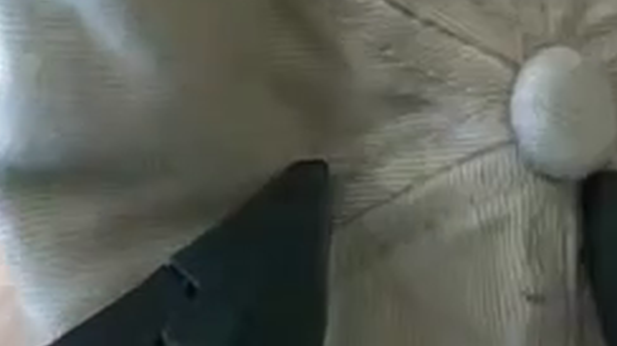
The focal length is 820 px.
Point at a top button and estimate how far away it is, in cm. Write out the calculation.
Pixel: (562, 112)
Endpoints: (563, 46), (563, 178)
Size in pixels = 178 - 46 = 132 px
True size ≈ 1.7 cm
Distance from the camera = focal length × true size / size in pixels = 820 × 1.7 / 132 = 10.6 cm
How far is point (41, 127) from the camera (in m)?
0.100
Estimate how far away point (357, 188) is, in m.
0.108
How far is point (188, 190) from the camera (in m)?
0.105
